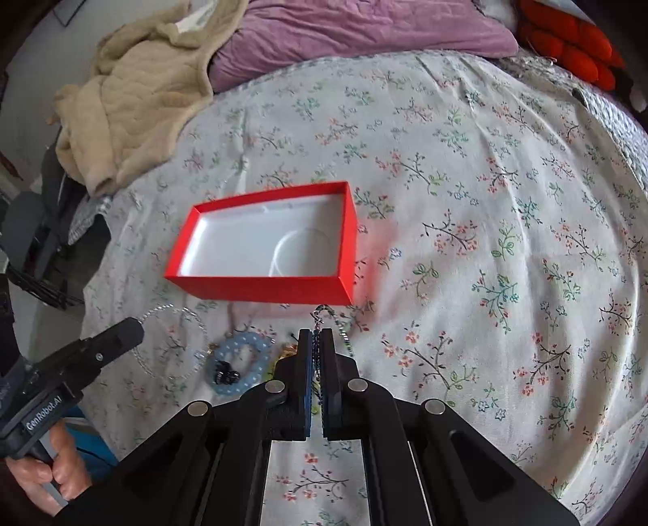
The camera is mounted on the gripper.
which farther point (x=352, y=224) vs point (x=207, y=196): point (x=207, y=196)
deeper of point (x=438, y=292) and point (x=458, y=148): point (x=458, y=148)
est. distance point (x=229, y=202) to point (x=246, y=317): 120 millimetres
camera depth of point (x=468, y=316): 171 millimetres
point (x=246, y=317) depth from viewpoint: 235 millimetres
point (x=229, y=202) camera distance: 243 millimetres
